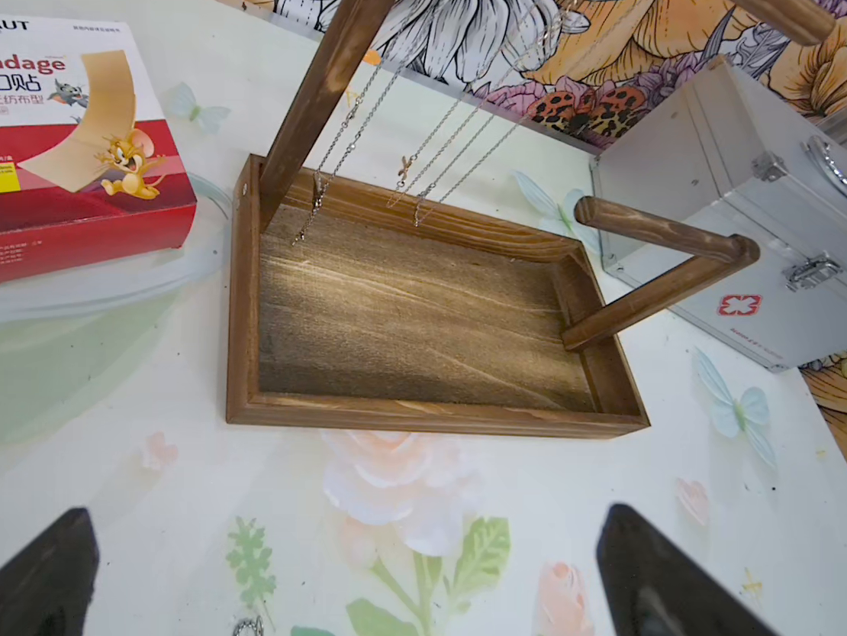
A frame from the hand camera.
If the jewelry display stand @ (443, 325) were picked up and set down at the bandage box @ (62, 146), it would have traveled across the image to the left.
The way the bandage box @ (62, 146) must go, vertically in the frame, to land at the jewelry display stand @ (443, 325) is down.
